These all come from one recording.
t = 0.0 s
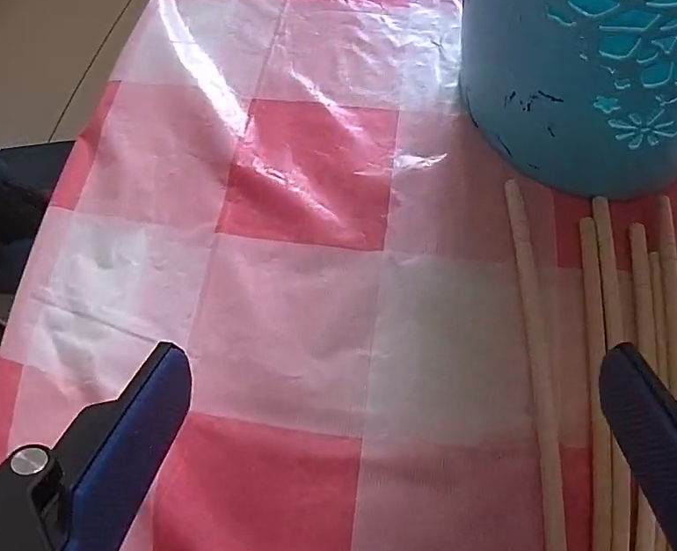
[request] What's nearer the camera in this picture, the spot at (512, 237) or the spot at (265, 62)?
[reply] the spot at (512, 237)
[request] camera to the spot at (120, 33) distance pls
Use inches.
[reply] roughly 32.1 in
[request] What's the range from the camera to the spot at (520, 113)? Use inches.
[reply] roughly 5.9 in
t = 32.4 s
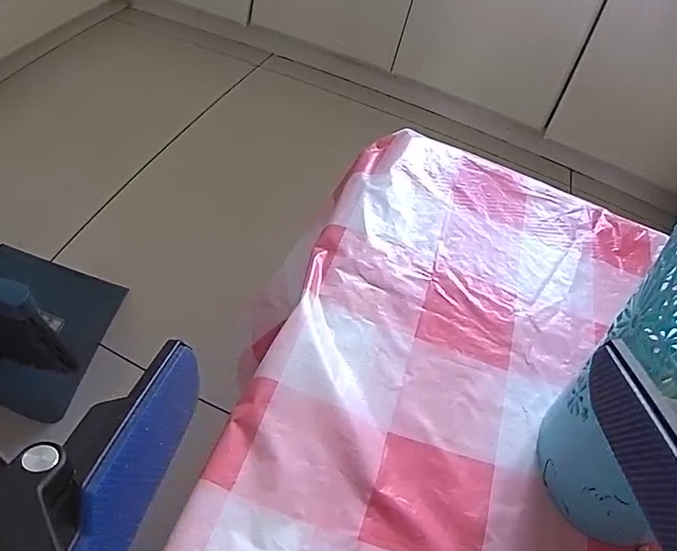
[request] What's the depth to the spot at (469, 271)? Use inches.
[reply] roughly 12.5 in
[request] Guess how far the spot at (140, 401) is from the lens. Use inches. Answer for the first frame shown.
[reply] roughly 3.9 in
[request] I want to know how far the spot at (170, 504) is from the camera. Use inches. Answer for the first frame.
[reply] roughly 5.5 in
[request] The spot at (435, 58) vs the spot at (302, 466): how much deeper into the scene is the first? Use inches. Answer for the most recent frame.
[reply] roughly 34.4 in
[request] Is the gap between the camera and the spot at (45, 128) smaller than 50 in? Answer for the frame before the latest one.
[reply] yep
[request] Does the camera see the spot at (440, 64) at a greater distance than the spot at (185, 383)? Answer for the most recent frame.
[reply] yep
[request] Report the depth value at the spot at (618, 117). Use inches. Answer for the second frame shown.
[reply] roughly 40.0 in
